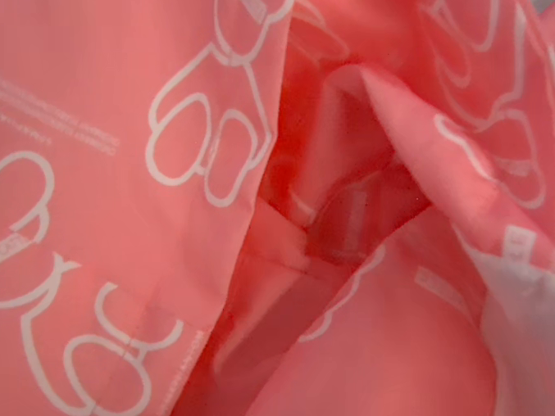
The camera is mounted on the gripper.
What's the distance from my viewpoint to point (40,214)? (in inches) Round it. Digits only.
6
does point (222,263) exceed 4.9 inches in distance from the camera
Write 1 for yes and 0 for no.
1
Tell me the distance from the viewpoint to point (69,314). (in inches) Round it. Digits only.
6
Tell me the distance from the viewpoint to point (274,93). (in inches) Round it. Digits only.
6
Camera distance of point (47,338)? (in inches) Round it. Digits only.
6
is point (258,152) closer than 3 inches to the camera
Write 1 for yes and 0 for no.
0
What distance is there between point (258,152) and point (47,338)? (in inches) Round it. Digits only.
3
